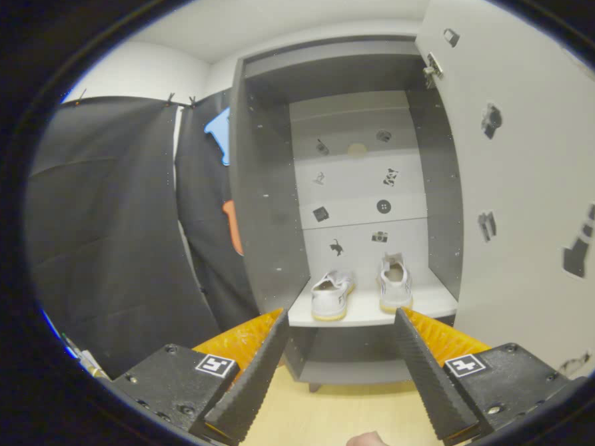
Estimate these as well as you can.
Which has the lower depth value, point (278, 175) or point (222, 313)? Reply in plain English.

point (278, 175)

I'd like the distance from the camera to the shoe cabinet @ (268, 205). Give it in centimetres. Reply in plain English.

About 42.5 centimetres from the camera.

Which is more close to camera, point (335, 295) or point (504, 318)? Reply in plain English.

Point (504, 318) is the nearer one.

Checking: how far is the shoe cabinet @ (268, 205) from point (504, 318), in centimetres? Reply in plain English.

43.9 centimetres

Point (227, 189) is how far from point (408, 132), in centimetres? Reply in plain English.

That's roughly 75.1 centimetres.

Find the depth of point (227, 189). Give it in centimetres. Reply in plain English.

Estimated at 90.7 centimetres.

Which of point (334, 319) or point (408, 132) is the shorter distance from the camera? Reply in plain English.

Point (334, 319), I think.

